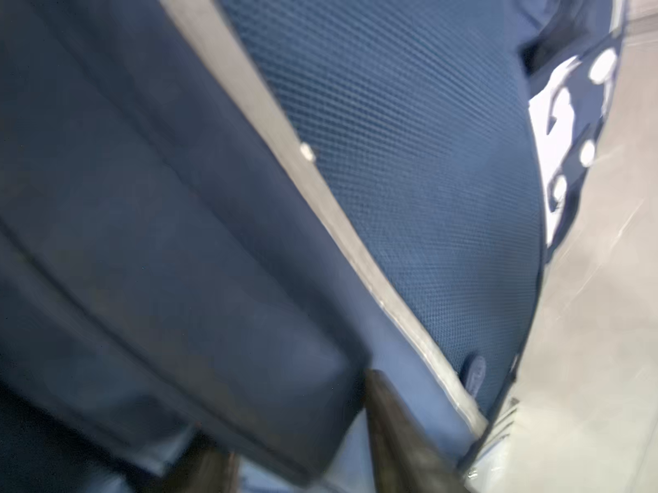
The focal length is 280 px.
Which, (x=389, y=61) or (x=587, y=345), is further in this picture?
(x=587, y=345)

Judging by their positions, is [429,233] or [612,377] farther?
[612,377]

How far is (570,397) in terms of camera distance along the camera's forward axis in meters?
0.607

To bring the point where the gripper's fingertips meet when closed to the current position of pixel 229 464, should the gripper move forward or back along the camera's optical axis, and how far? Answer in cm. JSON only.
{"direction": "back", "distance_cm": 2.8}

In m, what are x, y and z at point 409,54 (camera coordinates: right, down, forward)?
(0.023, -0.053, 0.081)

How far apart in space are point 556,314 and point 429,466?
727mm

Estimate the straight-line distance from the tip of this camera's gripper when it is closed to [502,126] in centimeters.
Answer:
12.8

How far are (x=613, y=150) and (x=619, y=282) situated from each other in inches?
9.14

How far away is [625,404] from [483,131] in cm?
70.8

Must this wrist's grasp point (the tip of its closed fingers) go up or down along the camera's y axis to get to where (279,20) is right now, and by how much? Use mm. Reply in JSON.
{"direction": "up", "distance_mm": 92}

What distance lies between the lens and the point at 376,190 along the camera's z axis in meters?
0.086

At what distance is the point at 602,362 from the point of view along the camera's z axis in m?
0.574

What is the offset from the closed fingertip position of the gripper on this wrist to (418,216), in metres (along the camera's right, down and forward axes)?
(0.040, -0.058, 0.003)

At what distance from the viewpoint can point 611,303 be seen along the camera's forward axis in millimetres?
568

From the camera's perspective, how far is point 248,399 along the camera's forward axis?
2.93 inches

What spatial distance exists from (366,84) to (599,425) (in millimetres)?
787

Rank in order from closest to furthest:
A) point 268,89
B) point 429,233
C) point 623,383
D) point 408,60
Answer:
point 268,89 → point 408,60 → point 429,233 → point 623,383

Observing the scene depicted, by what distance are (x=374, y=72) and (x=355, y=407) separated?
0.096m

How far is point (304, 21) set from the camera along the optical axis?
6.0cm

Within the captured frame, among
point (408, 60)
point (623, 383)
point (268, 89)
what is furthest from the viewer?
point (623, 383)

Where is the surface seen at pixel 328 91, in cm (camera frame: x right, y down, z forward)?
(0.0, -3.7, 6.9)

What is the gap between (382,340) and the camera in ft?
0.338

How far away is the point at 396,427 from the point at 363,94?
8.4 centimetres

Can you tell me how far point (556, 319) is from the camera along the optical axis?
627 mm

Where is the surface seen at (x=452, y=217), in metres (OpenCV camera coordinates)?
(0.047, -0.011, 0.111)

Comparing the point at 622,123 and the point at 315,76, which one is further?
the point at 622,123

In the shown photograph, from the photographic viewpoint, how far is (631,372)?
546mm
